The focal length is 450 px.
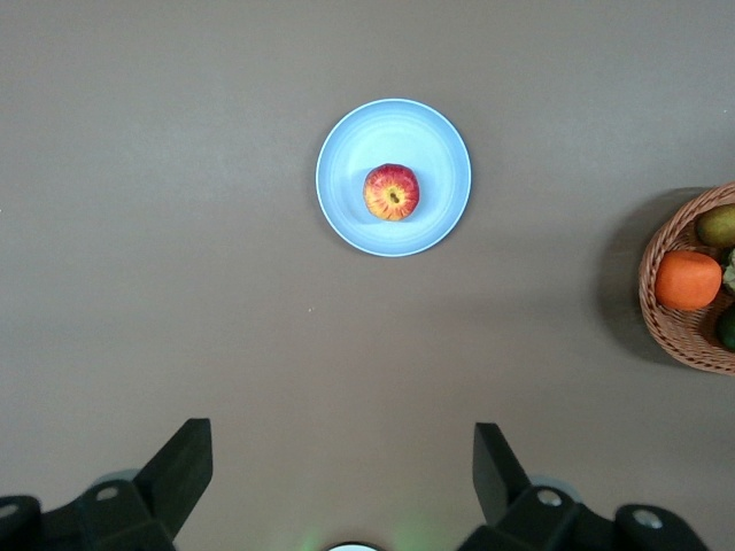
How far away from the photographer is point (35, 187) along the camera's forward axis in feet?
1.992

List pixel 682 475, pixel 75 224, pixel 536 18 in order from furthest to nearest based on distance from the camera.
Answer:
pixel 682 475, pixel 75 224, pixel 536 18

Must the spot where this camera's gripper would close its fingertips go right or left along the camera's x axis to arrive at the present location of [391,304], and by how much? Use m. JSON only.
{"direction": "right", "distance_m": 0.038}

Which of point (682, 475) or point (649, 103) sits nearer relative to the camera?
point (649, 103)

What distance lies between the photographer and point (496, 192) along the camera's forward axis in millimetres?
594

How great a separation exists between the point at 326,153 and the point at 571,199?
1.084 feet

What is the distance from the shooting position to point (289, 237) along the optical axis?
613 mm

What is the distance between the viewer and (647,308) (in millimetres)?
556

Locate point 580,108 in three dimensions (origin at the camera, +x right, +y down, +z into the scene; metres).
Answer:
(0.270, -0.222, 0.571)

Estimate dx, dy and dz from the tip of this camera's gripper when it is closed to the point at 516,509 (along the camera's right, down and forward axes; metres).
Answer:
(0.044, -0.009, -0.061)

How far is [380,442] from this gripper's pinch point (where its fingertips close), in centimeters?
53.9

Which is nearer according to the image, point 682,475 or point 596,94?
point 596,94

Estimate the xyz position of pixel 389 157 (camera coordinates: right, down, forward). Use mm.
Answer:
(25, -161, 585)

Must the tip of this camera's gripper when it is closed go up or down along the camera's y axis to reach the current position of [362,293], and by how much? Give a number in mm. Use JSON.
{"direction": "up", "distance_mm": 44}

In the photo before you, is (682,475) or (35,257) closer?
(35,257)

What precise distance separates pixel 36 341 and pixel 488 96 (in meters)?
0.729

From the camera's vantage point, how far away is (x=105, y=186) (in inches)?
23.81

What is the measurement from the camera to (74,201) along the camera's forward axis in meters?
0.610

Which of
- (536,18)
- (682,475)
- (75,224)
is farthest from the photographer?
(682,475)

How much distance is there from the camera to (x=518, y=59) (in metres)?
0.561

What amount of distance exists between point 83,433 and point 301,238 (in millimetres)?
461

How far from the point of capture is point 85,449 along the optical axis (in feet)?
2.249

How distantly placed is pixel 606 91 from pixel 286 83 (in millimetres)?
412

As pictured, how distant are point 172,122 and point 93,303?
0.935 ft

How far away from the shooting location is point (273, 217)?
608 mm

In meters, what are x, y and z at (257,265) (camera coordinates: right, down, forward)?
(-0.158, -0.021, 0.622)

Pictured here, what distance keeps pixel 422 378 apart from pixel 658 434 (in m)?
0.365
